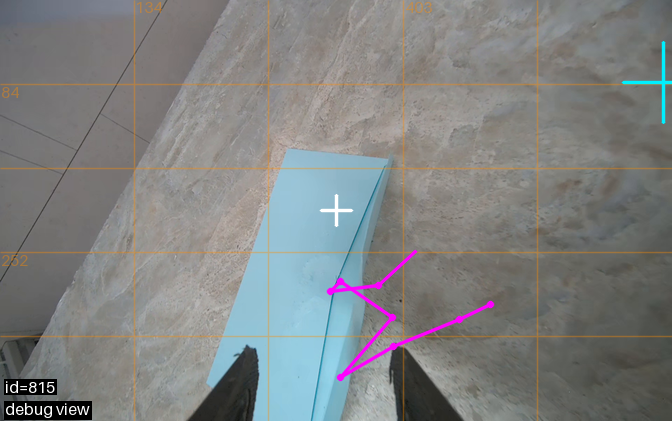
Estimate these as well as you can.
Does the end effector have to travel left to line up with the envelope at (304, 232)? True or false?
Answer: True
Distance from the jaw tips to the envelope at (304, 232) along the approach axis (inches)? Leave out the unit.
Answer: 5.0
